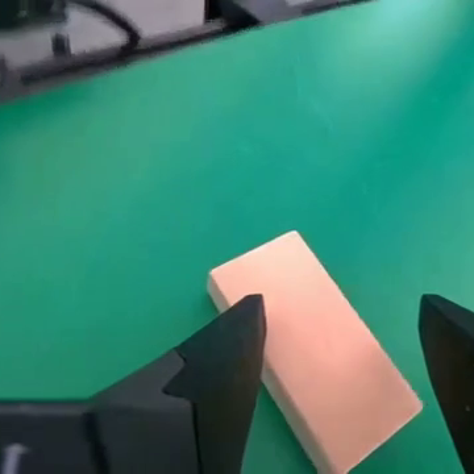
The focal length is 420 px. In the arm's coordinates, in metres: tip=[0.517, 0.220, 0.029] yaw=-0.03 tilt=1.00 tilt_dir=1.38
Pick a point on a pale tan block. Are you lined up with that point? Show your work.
Pale tan block: pixel (316, 353)
Where the gripper would land if lowered straight down: (328, 324)
Offset right in the picture: about -0.004 m
Offset up in the picture: about -0.008 m
Picture right, in the arm's axes = (cos(yaw), sin(yaw)) = (cos(-0.03), sin(-0.03)) = (1.000, -0.030)
Picture up, in the arm's axes = (-sin(yaw), cos(yaw)) = (0.030, 1.000)
Move = offset right * picture right + offset up * picture up = -0.004 * (1.000, -0.030) + (-0.008) * (0.030, 1.000) = (-0.004, -0.008) m
Target = tip + move = (0.517, 0.220) + (-0.004, -0.008) = (0.513, 0.212) m
Distance to move = sqrt((-0.004)^2 + (-0.008)^2) = 0.009 m
Lined up (within 0.02 m)? 0.009 < 0.02, so yes
